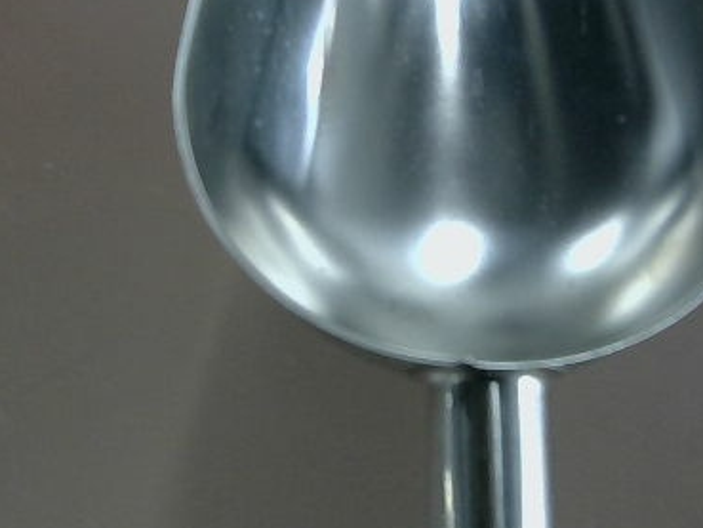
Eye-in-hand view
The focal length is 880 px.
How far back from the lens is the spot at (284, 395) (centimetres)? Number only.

30.7

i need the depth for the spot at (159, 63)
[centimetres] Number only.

33.8

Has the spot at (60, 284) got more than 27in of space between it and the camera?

no

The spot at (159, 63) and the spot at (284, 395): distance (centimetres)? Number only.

13.5

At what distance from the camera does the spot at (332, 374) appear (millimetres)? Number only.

304

